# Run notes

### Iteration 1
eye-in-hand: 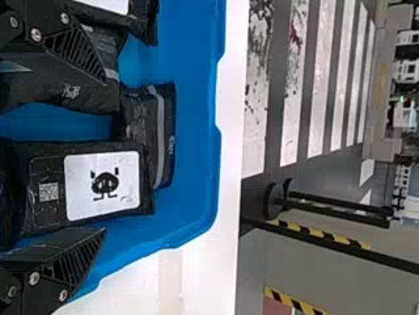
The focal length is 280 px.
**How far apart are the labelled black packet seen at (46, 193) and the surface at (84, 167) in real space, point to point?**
3.5 cm

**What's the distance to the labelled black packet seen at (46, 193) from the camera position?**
22.1 cm

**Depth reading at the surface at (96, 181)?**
24.6 cm

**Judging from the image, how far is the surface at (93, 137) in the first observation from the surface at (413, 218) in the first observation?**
1299.3 cm

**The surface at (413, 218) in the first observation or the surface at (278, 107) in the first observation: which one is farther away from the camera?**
The surface at (413, 218) in the first observation


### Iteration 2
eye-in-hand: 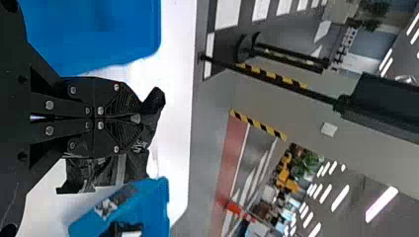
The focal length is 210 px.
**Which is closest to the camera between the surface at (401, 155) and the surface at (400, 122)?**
The surface at (400, 122)


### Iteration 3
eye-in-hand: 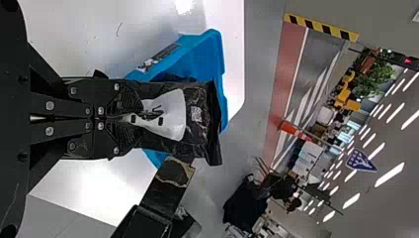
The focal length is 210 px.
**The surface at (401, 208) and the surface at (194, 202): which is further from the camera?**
The surface at (401, 208)

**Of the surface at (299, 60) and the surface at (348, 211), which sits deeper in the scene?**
The surface at (348, 211)

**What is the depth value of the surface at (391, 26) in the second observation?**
964.3 cm

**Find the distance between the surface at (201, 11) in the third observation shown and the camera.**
44.4 cm

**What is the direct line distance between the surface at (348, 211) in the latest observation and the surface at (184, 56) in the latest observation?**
664.5 cm

